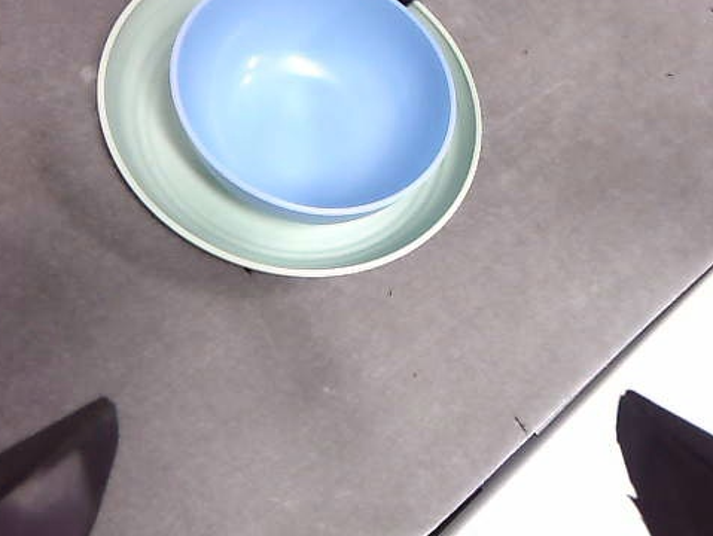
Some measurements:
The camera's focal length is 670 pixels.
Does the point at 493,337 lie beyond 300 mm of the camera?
yes
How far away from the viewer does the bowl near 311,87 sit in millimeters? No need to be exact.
Maybe 380 mm.
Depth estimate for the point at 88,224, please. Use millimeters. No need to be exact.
It's 332 mm away.
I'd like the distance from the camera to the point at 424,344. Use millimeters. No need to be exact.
Estimated at 347 mm.
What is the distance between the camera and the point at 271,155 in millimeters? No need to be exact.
361 mm or so.
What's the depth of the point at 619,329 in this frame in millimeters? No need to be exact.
374 mm, roughly.
